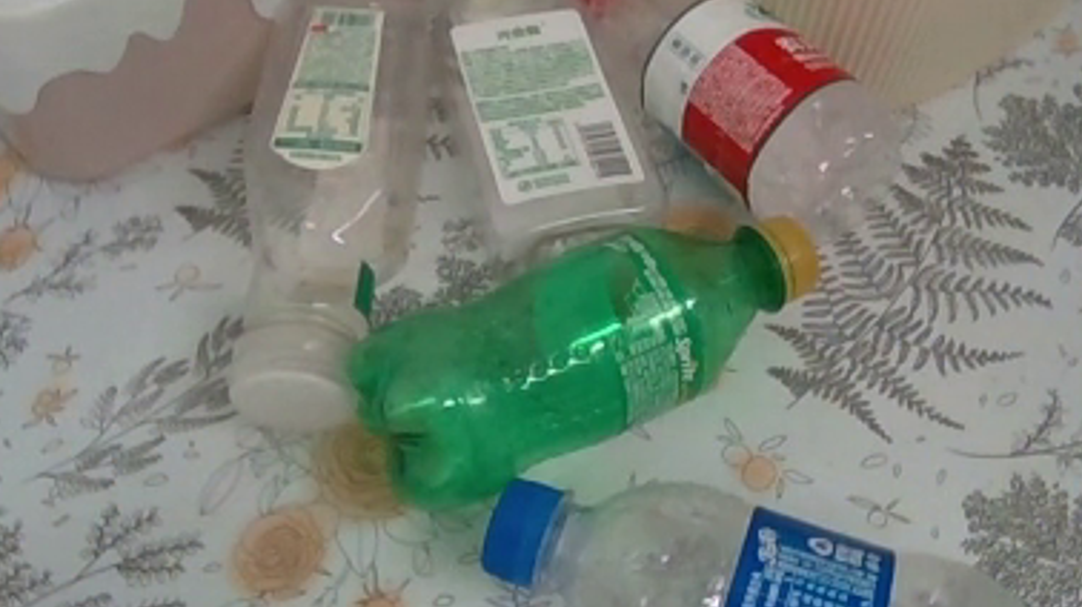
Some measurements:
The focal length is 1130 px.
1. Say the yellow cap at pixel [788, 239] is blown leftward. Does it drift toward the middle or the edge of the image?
the middle
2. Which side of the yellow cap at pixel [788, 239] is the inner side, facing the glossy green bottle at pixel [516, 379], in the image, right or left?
left
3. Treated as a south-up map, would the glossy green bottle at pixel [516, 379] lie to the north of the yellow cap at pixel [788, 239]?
yes
